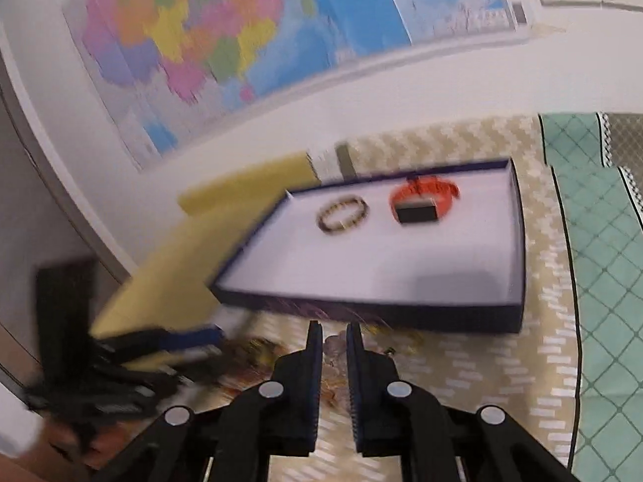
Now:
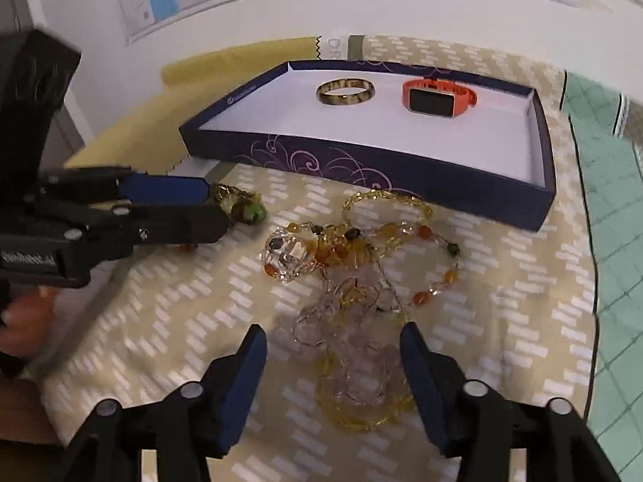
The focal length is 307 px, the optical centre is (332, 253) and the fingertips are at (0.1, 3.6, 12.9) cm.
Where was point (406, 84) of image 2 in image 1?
[392, 198]
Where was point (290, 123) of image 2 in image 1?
[299, 263]
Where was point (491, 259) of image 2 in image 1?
[475, 374]
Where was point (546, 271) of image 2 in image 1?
[528, 370]
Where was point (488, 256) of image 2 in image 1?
[473, 372]
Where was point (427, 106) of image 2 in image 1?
[413, 218]
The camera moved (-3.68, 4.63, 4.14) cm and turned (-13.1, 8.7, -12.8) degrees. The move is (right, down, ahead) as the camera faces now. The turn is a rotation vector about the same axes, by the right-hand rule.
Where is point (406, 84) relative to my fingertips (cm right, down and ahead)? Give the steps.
Same point in image 1: (392, 198)
Lens distortion: too large to triangulate
Estimated depth ≈ 26.4 cm
Right of the camera ≈ 7.4 cm
Down from the camera ≈ -16.8 cm
Offset = (right, down, depth) - fingertips = (7.4, -16.8, 26.4) - (0.1, 3.6, 12.9) = (7.3, -20.4, 13.5) cm
Would the fingertips close on that exact spot? no
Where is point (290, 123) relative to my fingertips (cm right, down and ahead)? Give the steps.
Same point in image 1: (299, 263)
Lens distortion: too large to triangulate
Estimated depth ≈ 27.2 cm
Right of the camera ≈ -4.0 cm
Down from the camera ≈ -12.4 cm
Offset = (right, down, depth) - fingertips = (-4.0, -12.4, 27.2) - (0.1, 3.6, 12.9) = (-4.1, -16.0, 14.3) cm
Would the fingertips close on that exact spot? no
